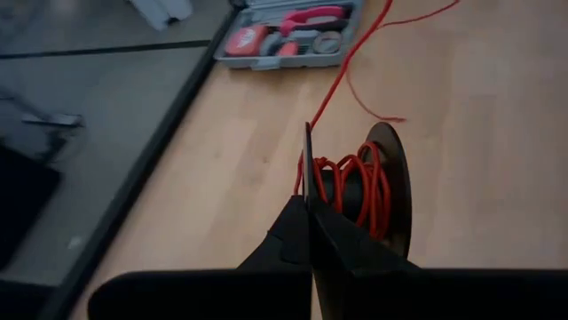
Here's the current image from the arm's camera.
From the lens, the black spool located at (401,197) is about 4.7 inches away.
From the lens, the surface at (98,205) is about 61.5 inches away.
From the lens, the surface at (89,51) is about 103.5 inches away.
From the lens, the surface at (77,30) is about 116.3 inches away.
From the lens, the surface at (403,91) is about 12.8 inches away.
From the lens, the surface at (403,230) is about 4.5 inches away.
